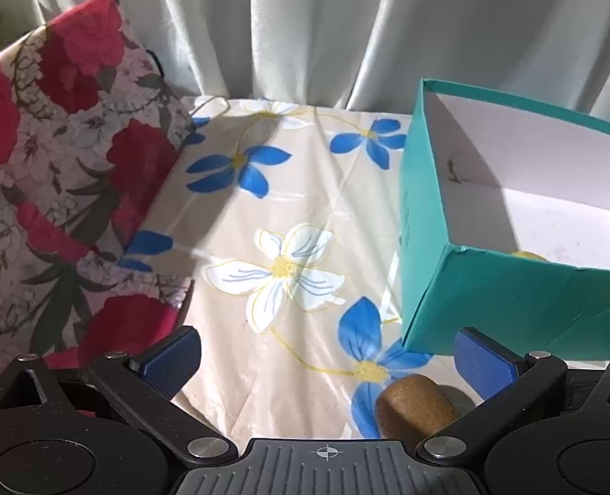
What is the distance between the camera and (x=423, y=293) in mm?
220

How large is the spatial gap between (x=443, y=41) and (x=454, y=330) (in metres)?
0.34

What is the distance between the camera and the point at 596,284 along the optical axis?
184mm

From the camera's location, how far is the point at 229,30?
432mm

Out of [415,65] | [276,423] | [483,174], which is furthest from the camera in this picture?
[415,65]

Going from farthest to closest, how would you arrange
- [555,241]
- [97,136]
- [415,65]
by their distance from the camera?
[415,65]
[555,241]
[97,136]

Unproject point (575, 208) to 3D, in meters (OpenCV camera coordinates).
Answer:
(0.299, -0.041, 0.371)

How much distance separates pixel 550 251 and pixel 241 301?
0.28m

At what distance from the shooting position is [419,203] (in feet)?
0.86

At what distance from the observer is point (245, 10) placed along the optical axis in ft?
1.34

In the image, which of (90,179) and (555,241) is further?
(555,241)

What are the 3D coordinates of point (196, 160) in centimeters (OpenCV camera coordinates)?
(-11.5, -9.1, 40.7)

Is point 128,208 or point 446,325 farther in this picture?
point 128,208

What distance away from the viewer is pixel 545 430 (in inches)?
2.33

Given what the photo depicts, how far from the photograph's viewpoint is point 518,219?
0.36 m

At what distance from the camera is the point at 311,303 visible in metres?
0.29

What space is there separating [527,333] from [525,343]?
1.5 centimetres

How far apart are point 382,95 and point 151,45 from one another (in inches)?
12.13

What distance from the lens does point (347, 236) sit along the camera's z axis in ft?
1.11

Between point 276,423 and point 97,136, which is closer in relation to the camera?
point 276,423

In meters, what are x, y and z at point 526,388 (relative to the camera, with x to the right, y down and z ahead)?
(0.049, 0.032, 0.076)

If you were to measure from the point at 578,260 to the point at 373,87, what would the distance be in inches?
11.99

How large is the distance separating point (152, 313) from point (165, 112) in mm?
216
